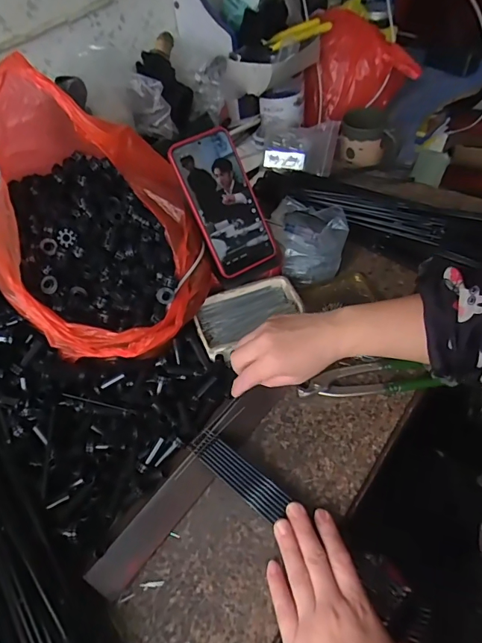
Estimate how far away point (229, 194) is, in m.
0.496
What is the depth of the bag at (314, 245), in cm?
58.9
